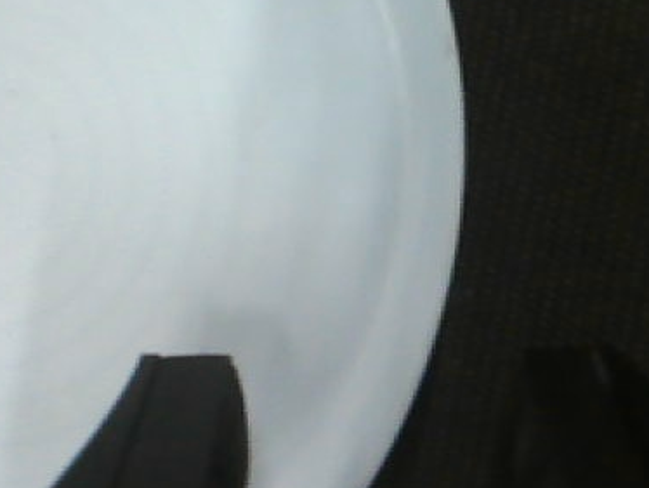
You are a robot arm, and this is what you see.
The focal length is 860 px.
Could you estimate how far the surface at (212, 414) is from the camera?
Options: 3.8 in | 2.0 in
3.8 in
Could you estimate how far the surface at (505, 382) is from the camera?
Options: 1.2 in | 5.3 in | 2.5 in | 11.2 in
5.3 in
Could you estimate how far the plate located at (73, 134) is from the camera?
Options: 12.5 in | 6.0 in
6.0 in
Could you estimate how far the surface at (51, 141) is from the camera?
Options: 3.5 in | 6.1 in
6.1 in
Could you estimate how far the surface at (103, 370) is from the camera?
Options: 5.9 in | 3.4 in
5.9 in
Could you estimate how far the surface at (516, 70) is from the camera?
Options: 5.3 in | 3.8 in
5.3 in
